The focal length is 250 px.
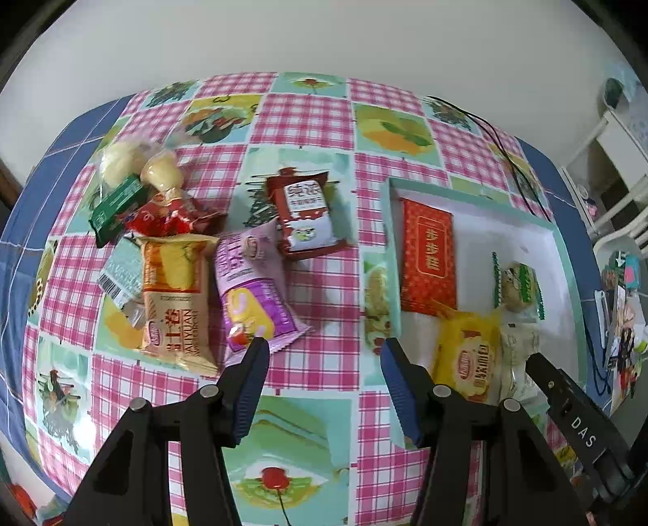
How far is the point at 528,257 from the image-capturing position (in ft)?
0.818

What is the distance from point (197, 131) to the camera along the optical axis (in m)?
0.266

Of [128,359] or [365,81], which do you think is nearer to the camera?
[128,359]

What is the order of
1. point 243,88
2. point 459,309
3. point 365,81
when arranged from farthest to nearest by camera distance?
point 365,81 > point 243,88 > point 459,309

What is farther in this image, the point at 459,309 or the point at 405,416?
the point at 459,309

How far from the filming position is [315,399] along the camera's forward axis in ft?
0.549

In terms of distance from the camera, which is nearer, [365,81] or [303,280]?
[303,280]

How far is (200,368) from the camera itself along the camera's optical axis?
157 mm

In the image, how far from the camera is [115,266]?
0.533ft

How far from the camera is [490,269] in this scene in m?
0.230

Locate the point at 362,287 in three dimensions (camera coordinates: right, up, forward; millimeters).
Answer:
(32, -20, 209)

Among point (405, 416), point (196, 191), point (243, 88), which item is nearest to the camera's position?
point (405, 416)

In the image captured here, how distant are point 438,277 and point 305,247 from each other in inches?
4.70

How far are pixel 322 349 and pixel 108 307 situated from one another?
205 mm

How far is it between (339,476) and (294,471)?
3.5cm

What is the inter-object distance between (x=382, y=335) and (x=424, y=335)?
0.038m

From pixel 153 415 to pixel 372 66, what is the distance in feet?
1.654

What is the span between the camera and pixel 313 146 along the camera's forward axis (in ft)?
0.888

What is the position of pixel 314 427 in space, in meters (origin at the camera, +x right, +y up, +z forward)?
(-0.007, -0.121, 0.157)

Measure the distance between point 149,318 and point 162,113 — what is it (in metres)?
0.345

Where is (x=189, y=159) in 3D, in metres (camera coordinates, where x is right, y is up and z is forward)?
(-0.158, 0.125, 0.248)

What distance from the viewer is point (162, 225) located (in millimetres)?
164

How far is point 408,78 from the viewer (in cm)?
34.9
